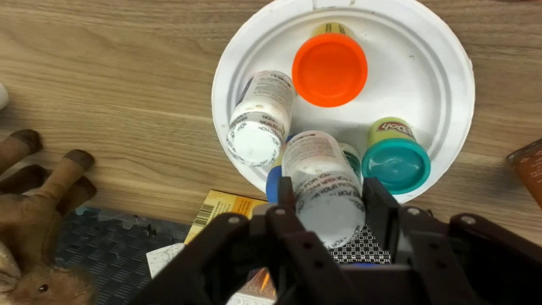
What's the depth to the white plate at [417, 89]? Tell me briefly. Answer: The camera is 25.7 centimetres from the white plate at [417, 89].
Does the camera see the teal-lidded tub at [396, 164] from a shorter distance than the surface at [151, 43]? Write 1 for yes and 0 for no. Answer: 1
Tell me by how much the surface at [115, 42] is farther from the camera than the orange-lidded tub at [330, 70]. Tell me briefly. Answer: About 7.7 centimetres further away.
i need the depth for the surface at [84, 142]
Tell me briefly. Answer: Depth: 36.9 centimetres.
